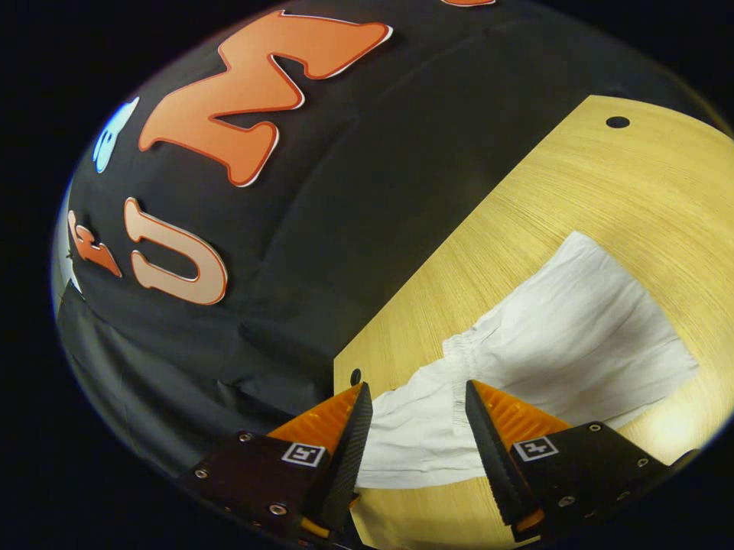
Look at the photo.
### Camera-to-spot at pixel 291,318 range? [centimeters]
58cm.

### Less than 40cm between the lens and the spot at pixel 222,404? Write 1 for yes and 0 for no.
0

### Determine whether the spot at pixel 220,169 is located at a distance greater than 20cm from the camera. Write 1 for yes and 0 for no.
1

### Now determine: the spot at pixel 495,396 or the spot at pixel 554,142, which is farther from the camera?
The spot at pixel 554,142.

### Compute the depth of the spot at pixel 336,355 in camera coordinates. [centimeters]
71cm.

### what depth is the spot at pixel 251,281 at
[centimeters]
48cm.

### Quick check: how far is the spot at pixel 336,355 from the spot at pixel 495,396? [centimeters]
66cm.

